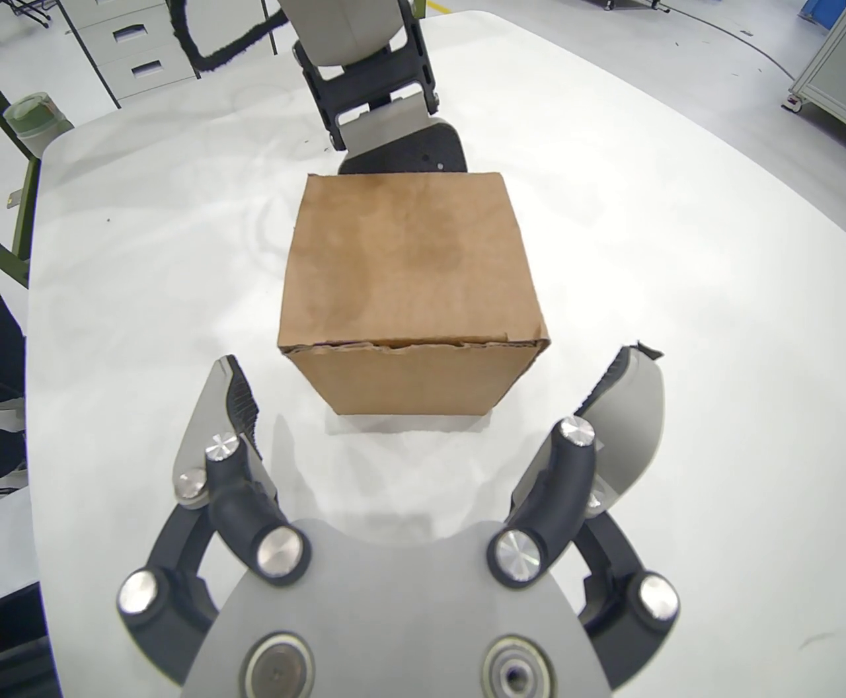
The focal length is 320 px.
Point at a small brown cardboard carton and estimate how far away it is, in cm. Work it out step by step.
Location: (410, 301)
Edge pixels: (283, 294), (535, 294)
Apparent span = 535 - 283 = 252 px
Physical span: about 7.8 cm
Distance = focal length * physical span / apparent span = 320 * 7.8 / 252 = 9.9 cm
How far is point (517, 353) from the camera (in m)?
0.098
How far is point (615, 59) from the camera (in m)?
1.864
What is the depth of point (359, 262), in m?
0.103
